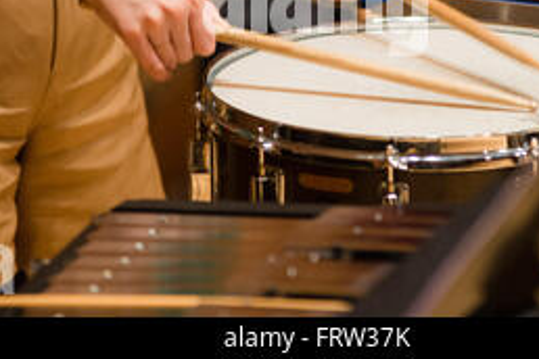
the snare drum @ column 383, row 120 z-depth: 1.49 meters.
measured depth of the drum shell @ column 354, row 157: 1.44 meters.
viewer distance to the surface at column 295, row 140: 1.46 meters.
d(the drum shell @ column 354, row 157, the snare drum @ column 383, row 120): 0.07 meters.
